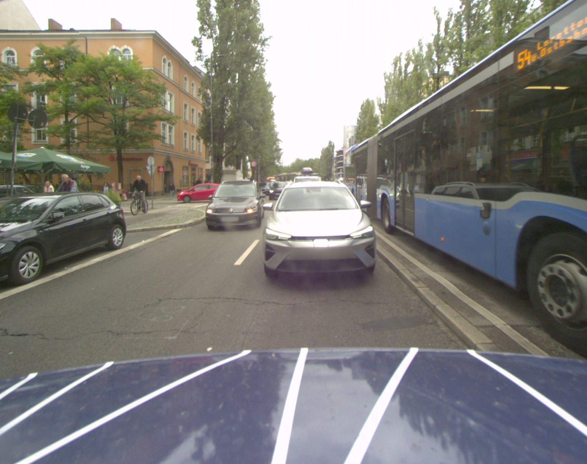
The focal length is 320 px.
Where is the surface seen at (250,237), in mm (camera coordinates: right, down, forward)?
(-1296, 113, 10000)

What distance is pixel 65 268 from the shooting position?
277 inches

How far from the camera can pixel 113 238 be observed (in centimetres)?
791

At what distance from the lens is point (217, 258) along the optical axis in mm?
7501

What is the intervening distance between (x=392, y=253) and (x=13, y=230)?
272 inches

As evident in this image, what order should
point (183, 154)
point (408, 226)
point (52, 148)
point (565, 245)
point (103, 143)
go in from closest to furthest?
point (565, 245), point (408, 226), point (52, 148), point (103, 143), point (183, 154)

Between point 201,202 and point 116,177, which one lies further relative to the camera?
point 116,177

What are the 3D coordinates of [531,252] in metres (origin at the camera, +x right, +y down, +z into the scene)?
(2.17, 0.17, 2.94)

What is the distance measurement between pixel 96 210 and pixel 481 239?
7679 millimetres

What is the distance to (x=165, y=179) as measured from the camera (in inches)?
1466

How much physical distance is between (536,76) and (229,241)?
8.17m

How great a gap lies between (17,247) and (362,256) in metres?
5.39

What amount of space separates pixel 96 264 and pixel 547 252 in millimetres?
7882

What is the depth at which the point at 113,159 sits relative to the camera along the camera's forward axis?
33340mm

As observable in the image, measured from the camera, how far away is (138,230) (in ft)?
37.9

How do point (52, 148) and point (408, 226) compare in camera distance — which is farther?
point (52, 148)

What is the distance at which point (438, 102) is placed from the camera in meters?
4.77

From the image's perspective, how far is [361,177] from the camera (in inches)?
472

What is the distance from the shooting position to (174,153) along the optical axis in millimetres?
37143

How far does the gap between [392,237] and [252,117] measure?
27669mm

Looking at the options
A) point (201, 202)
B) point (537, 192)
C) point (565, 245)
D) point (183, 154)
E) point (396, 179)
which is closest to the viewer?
point (565, 245)

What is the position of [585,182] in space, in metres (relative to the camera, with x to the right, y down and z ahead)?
(2.31, -0.39, 2.45)

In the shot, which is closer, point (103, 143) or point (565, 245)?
point (565, 245)
